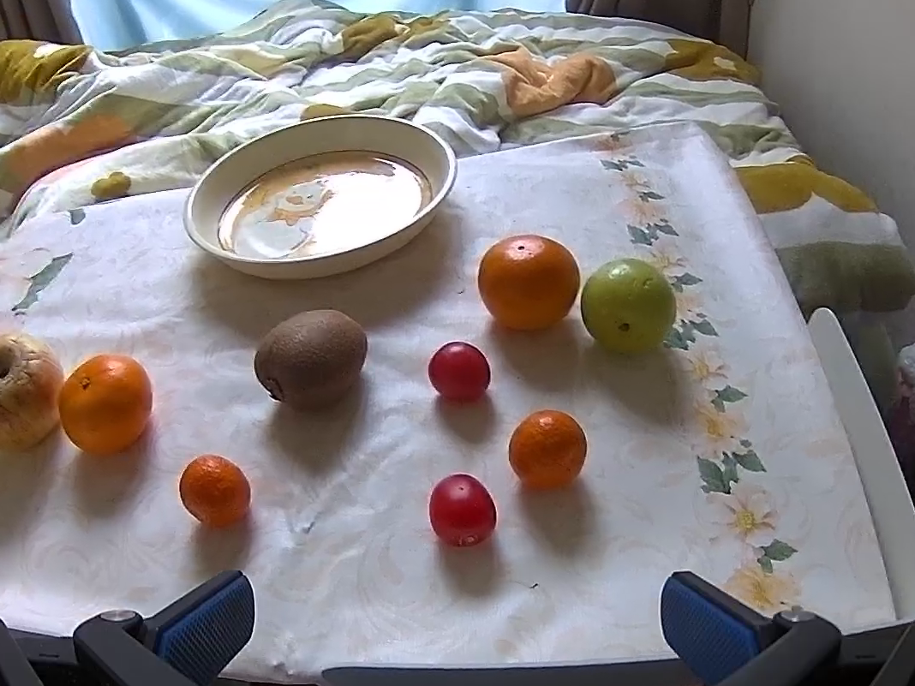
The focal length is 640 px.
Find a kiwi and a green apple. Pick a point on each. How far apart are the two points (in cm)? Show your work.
Kiwi: pixel (307, 360), depth ≈ 31.5 cm
Green apple: pixel (626, 299), depth ≈ 32.5 cm
Difference across the image ≈ 16.8 cm
Depth difference = 32.5 − 31.5 = 1.0 cm
Distance = √(difference across the image² + depth difference²) = √(16.8² + 1.0²) = 16.8 cm
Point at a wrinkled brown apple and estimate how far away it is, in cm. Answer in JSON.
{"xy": [13, 376], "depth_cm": 30.0}
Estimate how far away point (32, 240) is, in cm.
47.4
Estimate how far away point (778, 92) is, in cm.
109.2
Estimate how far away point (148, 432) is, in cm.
33.6
